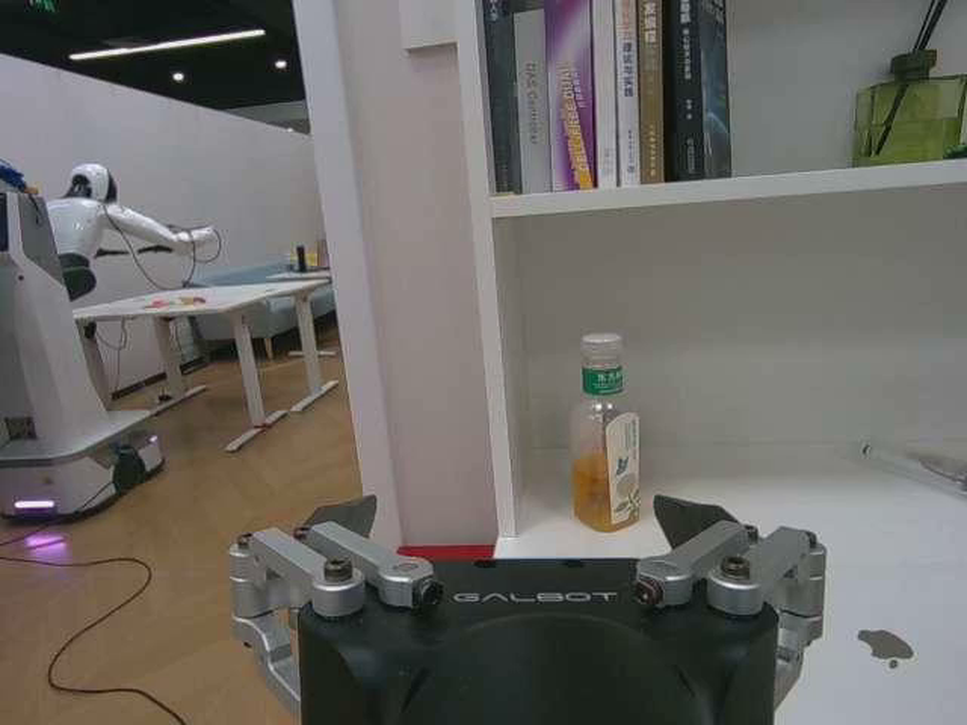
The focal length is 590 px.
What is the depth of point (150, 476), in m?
2.703
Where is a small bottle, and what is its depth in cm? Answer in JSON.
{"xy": [602, 423], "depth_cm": 57.7}
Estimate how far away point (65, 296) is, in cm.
232.9
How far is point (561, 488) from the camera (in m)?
0.705
